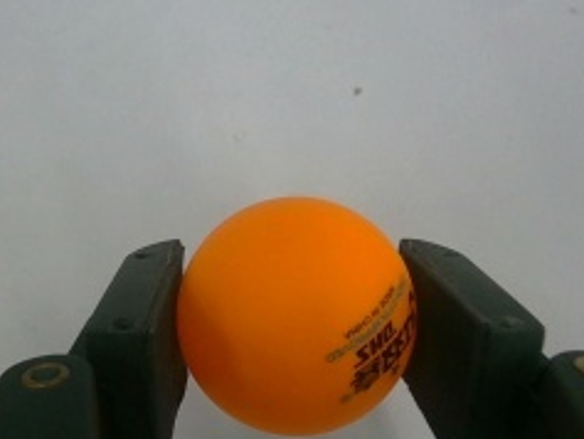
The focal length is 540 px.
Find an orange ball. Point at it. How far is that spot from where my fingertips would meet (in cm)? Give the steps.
Where the fingertips would meet: at (295, 327), depth ≈ 11.2 cm
Orange ball: at (294, 299), depth ≈ 8.6 cm
Ahead = object depth − fingertip depth = 8.6 − 11.2 = -2.6 cm
Right of the fingertips ≈ -0.2 cm
Down from the fingertips ≈ -0.6 cm
Straight-line distance = √(ahead² + right² + down²) = √((-2.6)² + (-0.2)² + (-0.6)²) = 2.7 cm
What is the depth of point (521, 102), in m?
0.153
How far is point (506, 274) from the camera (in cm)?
14.9
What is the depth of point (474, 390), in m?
0.078
